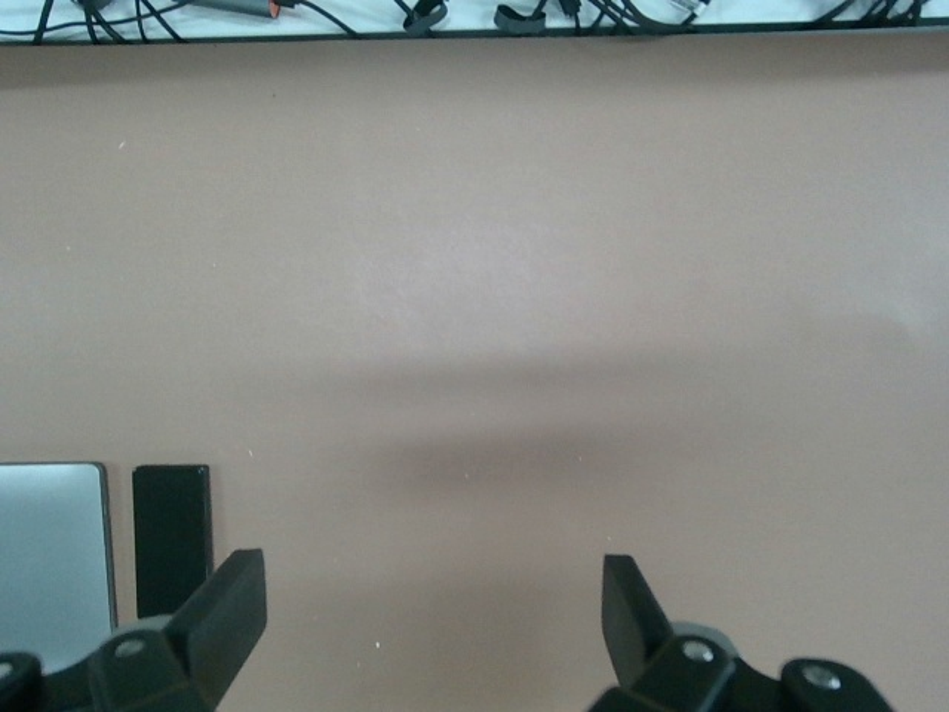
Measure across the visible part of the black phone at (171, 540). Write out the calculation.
True size ≈ 7.4 cm
Opposite edges: (136, 541), (211, 539)
Apparent size = sqrt((211 - 136)^2 + (541 - 539)^2) = 75 px
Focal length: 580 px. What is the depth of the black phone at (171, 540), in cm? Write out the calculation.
Depth = focal length * true size / apparent size = 580 * 7.4 / 75 = 57.2 cm
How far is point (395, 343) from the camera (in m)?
0.555
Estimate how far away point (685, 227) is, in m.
0.549
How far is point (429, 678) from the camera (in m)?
0.582
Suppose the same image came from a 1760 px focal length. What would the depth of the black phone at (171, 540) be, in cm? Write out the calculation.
Depth = focal length * true size / apparent size = 1760 * 7.4 / 75 = 173.7 cm
